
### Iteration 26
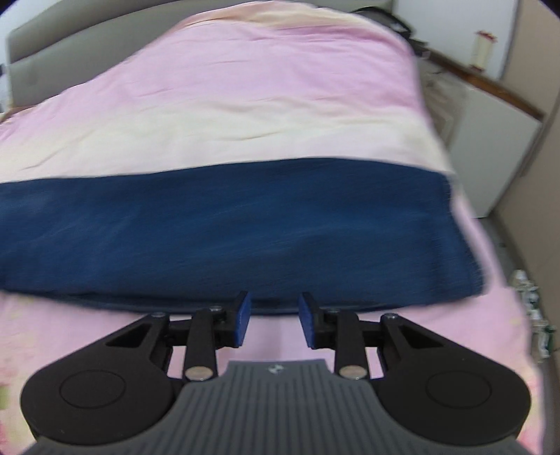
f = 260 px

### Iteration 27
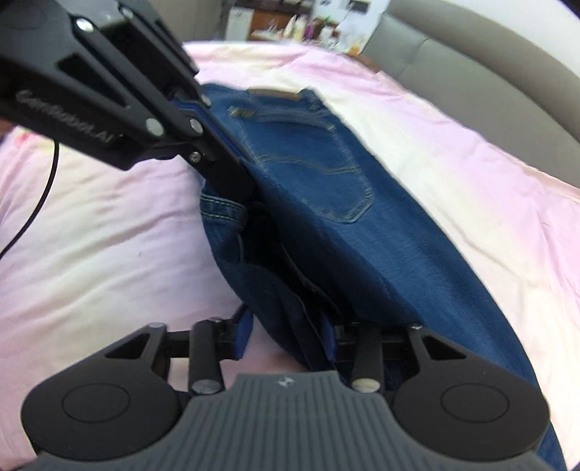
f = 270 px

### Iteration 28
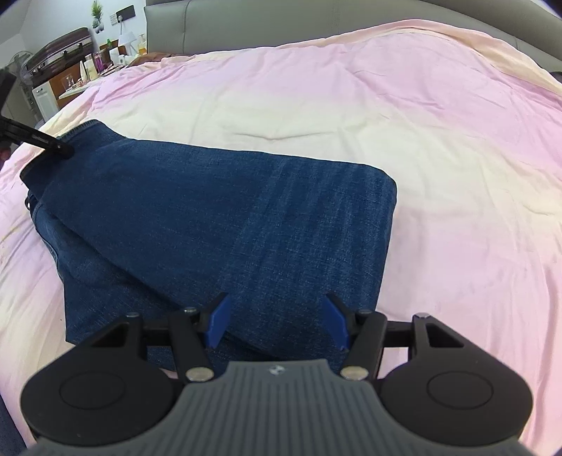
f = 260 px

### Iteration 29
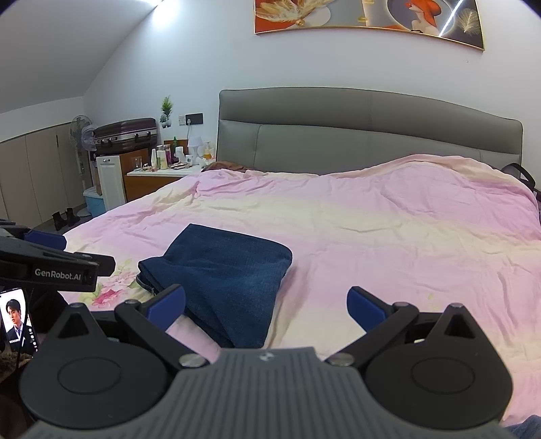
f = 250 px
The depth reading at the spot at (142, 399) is 0.04 m.
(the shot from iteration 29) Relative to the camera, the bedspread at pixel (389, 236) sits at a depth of 0.67 m.
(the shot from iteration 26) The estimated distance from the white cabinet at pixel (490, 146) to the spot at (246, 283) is 1.19 m.
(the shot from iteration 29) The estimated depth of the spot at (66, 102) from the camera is 2.06 m.
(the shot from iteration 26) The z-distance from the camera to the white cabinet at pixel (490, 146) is 0.81 m.
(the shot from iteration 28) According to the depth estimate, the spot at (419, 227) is 0.26 m from the camera.
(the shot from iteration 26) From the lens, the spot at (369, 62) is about 0.49 m away.
